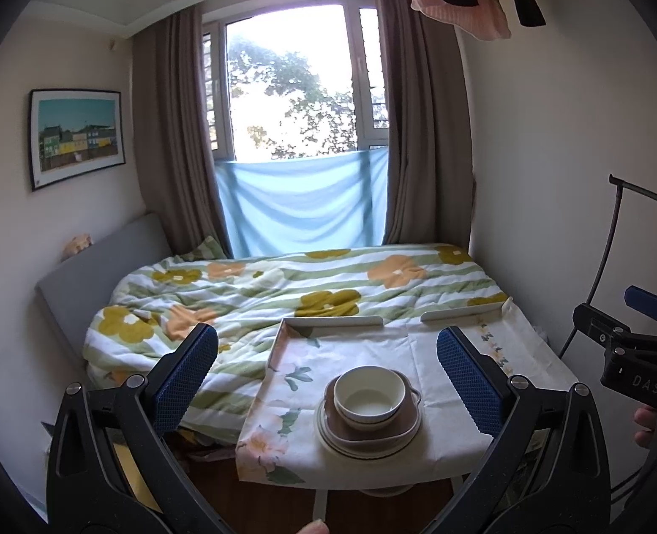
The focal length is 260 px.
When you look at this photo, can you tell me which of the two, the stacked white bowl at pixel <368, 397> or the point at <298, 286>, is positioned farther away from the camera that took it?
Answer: The point at <298, 286>.
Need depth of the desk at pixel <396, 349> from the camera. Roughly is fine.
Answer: 59 cm.
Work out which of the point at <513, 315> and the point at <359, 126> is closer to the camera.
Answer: The point at <513, 315>.
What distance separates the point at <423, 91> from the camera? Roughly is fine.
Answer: 120 cm.
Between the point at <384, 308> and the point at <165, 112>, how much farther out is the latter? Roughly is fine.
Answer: 19 cm.
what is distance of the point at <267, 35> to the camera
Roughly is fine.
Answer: 123 cm.
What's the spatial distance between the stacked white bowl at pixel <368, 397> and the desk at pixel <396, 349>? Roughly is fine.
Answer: 20 cm.
